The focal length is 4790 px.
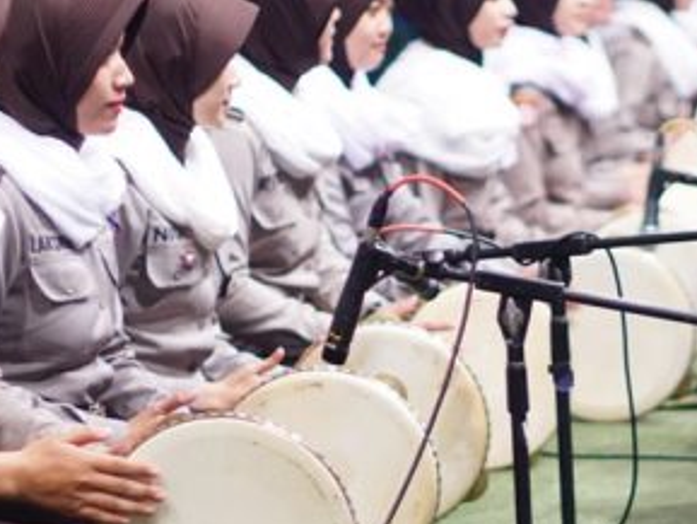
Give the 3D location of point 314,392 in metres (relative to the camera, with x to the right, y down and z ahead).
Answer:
(-0.06, 0.24, 8.67)

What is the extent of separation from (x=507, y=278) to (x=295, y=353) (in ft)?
7.96

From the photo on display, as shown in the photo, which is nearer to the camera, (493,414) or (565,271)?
(565,271)

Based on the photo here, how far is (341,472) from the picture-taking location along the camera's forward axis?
28.4ft

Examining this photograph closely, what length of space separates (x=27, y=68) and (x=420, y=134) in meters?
4.10

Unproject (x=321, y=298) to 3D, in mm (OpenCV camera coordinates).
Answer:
(-59, 81, 10687)

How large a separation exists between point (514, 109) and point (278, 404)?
4.45 meters

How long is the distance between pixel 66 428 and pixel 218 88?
6.57 feet

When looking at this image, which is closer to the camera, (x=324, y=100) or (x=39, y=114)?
(x=39, y=114)

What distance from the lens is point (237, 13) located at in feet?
31.8

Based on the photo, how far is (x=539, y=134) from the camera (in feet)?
47.0

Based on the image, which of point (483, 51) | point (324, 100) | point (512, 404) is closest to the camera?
point (512, 404)

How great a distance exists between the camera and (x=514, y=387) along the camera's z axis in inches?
310

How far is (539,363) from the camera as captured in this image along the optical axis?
11.3 m

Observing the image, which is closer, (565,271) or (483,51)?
(565,271)

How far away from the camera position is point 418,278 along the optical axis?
307 inches

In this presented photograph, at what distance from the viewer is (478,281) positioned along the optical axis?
7700mm

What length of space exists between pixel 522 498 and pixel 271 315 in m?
2.20

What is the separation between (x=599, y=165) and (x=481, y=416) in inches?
218

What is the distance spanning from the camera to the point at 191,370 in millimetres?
9250

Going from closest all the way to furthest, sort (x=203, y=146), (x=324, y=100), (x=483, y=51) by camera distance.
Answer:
(x=203, y=146) < (x=324, y=100) < (x=483, y=51)

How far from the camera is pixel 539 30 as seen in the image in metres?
14.9

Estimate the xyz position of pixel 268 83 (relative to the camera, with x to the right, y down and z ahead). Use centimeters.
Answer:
(-18, -40, 1070)
